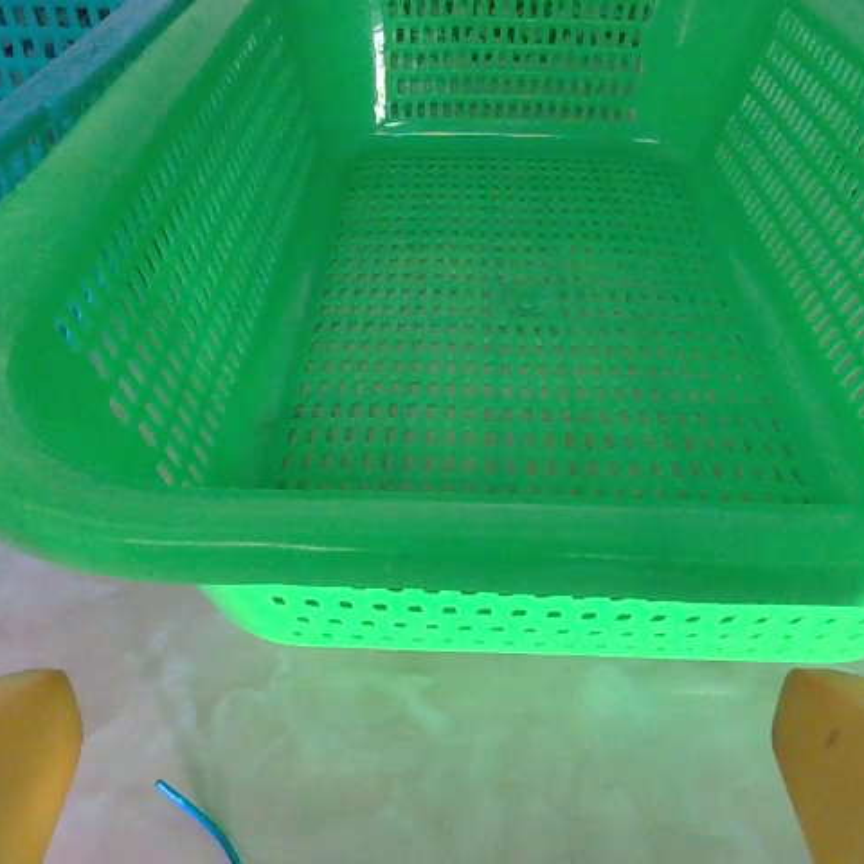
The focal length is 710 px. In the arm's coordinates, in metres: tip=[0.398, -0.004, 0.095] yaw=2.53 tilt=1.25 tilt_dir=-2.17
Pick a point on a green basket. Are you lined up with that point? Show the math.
Green basket: pixel (440, 324)
Going straight down, the gripper lands: below the image
Error right in the image ≈ 0.004 m
Error up in the image ≈ 0.195 m
Image right, in the arm's axes = (cos(yaw), sin(yaw)) = (cos(2.53), sin(2.53)) = (-0.819, 0.574)
Image up, in the arm's axes = (-sin(yaw), cos(yaw)) = (-0.574, -0.819)
Move = error right × image right + error up × image up = 0.004 × (-0.819, 0.574) + 0.195 × (-0.574, -0.819) = (-0.115, -0.157) m
Goal = tip + move = (0.398, -0.004) + (-0.115, -0.157) = (0.283, -0.161) m
Distance to move = √((-0.115)² + (-0.157)²) = 0.195 m
Lined up (within 0.02 m)? 0.195 ≥ 0.02, so no
